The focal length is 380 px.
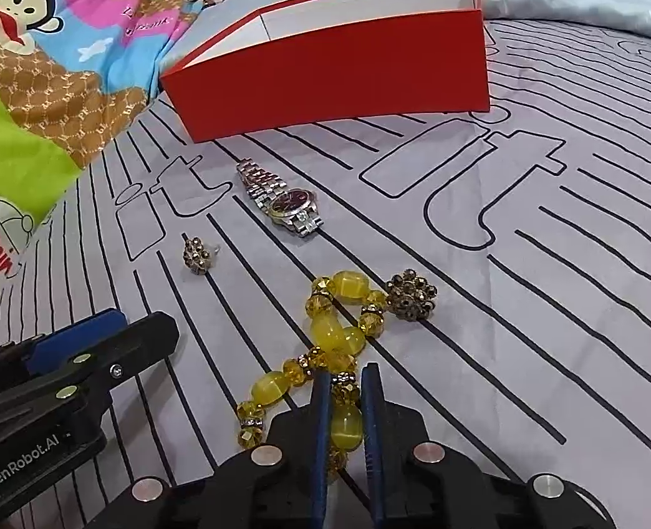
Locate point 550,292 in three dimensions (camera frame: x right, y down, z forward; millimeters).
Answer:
(81, 9, 123)

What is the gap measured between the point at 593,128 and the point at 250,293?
20.5 centimetres

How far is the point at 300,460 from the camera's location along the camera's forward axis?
0.249 ft

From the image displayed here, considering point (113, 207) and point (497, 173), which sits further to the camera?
point (113, 207)

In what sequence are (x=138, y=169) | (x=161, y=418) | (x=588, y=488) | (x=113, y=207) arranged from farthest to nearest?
(x=138, y=169) → (x=113, y=207) → (x=161, y=418) → (x=588, y=488)

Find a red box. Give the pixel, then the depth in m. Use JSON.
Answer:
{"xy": [339, 72], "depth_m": 0.214}

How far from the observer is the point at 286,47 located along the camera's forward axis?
8.16 inches

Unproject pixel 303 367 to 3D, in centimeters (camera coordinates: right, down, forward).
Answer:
(-0.8, 3.6, 13.3)

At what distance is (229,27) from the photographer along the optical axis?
318 mm

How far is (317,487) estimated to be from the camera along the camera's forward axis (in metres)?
0.07

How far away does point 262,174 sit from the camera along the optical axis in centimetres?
21.8

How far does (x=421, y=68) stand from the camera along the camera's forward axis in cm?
19.7

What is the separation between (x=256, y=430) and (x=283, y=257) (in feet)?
0.26

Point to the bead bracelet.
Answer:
(333,340)

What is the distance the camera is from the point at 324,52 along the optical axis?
20.4cm

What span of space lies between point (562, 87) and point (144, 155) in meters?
0.34

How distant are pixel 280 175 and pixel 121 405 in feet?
0.49

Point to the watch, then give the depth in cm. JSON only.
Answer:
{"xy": [283, 203], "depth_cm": 19.1}

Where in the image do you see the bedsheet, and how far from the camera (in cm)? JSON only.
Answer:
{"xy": [626, 253], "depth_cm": 12.0}

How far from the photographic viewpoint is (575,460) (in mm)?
85

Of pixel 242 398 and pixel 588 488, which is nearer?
pixel 588 488
